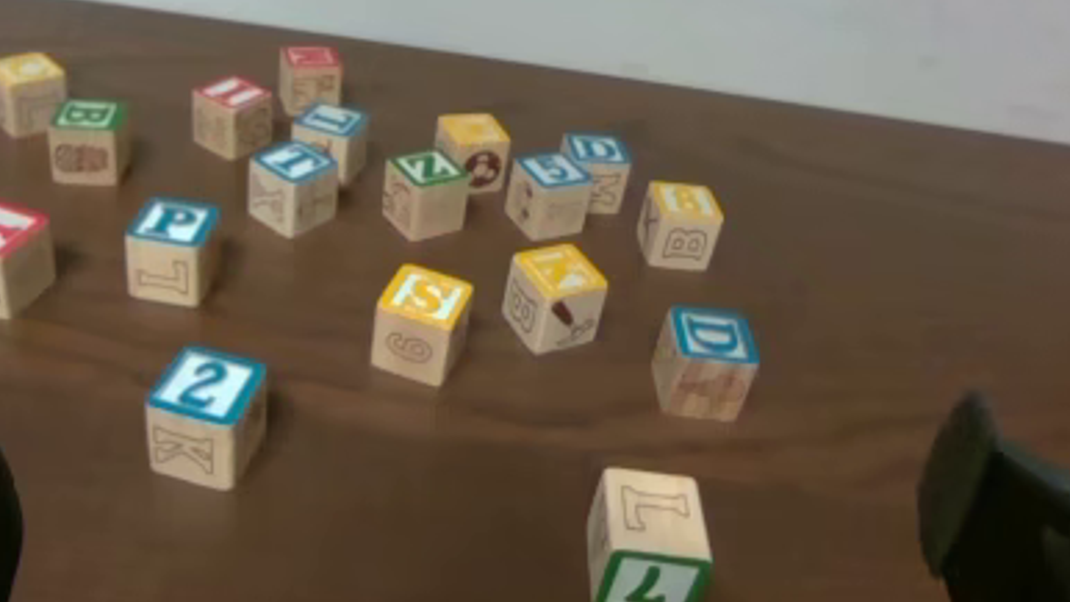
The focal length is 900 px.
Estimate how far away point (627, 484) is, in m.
0.277
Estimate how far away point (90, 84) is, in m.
0.512
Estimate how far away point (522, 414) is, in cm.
33.9
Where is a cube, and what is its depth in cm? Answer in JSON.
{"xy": [647, 514], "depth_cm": 26.7}
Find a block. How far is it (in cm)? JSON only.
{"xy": [209, 395], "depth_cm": 28.3}
